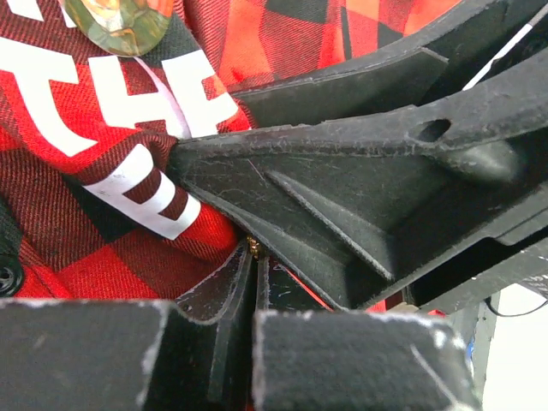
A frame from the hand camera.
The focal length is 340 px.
Operator: Which sits in front relative to the camera, the point at (390, 26) or the point at (510, 118)?
Robot: point at (510, 118)
Operator: How far does the point at (527, 211) lie from the point of view of this shot? Report lengths in inches. Round it. Leave out the unit.
Robot: 3
Operator: What's the depth of the point at (151, 163) in this frame? Report lengths in inches. Round it. Leave out the unit.
Robot: 4
Operator: Depth ordering question: the point at (169, 188) in front of the point at (432, 150) relative to the camera? Reply YES or NO.
Robot: NO
Operator: What's the distance to the point at (232, 259) from the camera position? Report lengths in inches. Round it. Leave out the unit.
Robot: 5
Operator: How distant is the point at (151, 163) from the point at (390, 26)? Report lengths in inches. Round it. Leave out the unit.
Robot: 10
